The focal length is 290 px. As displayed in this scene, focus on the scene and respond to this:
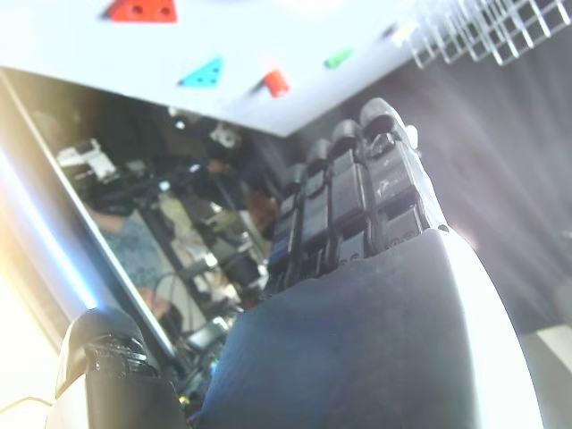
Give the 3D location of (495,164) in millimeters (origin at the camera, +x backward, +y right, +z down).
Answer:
(-881, 571, -194)

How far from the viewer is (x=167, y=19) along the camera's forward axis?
22.9cm

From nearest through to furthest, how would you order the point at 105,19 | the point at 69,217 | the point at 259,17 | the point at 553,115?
the point at 105,19 → the point at 259,17 → the point at 69,217 → the point at 553,115

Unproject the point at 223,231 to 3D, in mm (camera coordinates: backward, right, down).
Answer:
(-2462, -687, 29)

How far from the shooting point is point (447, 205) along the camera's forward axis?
966 millimetres

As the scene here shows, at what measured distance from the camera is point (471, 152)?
2.915 ft

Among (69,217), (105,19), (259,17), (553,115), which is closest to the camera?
(105,19)

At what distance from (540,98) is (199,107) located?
892 millimetres

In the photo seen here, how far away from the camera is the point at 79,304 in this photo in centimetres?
40.7

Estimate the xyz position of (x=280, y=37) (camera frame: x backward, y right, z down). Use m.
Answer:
(-0.368, -0.032, -0.240)

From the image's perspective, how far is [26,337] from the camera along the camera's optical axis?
35.0 cm

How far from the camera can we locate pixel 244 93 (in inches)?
18.44

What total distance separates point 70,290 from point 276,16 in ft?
1.456

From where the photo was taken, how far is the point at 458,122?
0.872 meters

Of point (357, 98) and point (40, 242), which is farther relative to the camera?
point (357, 98)

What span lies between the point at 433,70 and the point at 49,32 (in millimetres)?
907

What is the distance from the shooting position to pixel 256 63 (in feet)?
1.303

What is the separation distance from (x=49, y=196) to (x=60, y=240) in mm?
74

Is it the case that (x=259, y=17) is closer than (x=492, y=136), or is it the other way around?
(x=259, y=17)

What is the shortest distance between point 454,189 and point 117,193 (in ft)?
4.662

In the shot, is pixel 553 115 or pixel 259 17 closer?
pixel 259 17

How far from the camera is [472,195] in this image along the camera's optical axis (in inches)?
36.69

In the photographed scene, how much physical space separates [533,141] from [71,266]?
111.3 centimetres
